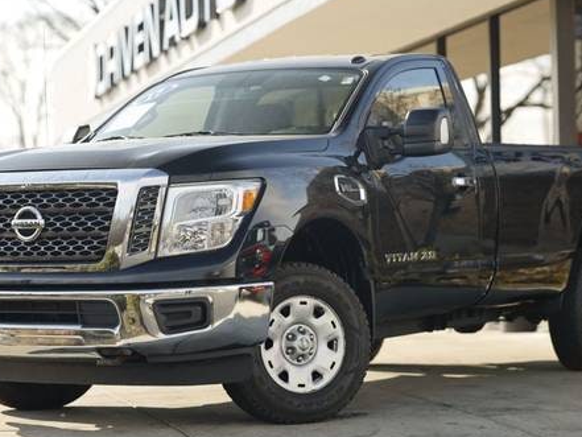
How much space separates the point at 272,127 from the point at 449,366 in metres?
3.53

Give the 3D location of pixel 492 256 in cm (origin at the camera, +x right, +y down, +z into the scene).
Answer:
(126, 24, 916)

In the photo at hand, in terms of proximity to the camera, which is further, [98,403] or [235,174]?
[98,403]

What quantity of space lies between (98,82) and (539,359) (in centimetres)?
2233

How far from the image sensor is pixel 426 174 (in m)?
8.59

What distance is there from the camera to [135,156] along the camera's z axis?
7.44 m

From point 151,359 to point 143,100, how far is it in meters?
2.56

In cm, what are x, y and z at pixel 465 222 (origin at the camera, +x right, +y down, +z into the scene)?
(106, 2, 890)

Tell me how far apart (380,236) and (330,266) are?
1.06 ft

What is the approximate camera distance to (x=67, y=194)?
7432 millimetres

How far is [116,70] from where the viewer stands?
99.7 feet

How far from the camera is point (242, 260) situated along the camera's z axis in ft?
23.9

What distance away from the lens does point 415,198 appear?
8476 millimetres

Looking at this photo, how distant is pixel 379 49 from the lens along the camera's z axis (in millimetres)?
20126

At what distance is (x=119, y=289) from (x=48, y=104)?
35.1 meters

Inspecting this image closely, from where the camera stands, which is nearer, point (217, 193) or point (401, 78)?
point (217, 193)

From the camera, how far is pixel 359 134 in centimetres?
823

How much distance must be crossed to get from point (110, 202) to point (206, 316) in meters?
0.75

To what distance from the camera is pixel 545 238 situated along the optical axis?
974 centimetres

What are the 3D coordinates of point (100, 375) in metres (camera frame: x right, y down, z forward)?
(-0.97, 0.80, 7.46)

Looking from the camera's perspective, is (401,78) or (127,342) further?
(401,78)
